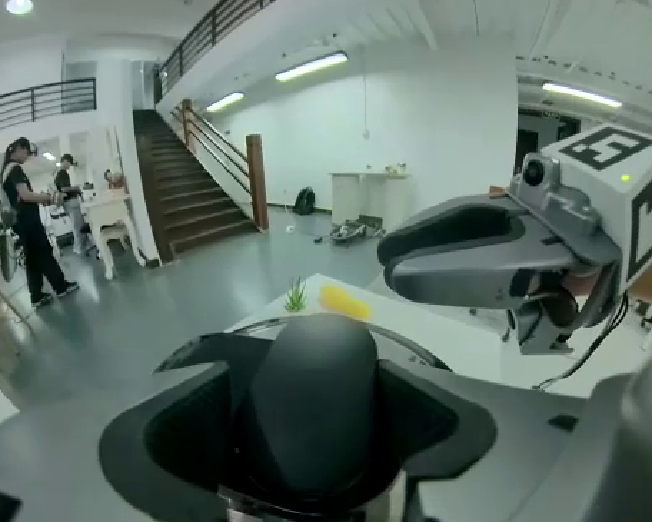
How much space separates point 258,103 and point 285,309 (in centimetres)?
472.6

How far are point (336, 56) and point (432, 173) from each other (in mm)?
1929

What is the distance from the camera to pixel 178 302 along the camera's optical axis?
1400mm

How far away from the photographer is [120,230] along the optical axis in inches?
70.20

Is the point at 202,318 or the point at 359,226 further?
the point at 359,226

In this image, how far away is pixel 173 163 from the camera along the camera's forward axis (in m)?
2.896

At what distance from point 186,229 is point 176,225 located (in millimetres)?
133

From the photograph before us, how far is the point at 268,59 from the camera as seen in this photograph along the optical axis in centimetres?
241.3

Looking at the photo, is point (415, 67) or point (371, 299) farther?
point (415, 67)

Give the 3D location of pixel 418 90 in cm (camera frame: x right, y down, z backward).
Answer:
(123.7, -216.1, -225.6)

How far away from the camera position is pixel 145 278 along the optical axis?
1660 mm

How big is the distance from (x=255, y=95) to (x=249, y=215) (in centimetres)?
284.5

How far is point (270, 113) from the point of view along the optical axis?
11.805 ft

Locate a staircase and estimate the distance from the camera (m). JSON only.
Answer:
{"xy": [185, 188], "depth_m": 2.696}

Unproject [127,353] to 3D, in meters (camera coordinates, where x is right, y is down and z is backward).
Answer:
(-1.158, 0.571, -0.919)

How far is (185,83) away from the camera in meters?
2.758

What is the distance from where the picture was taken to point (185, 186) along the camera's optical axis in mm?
2716

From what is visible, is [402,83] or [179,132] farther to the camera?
[179,132]
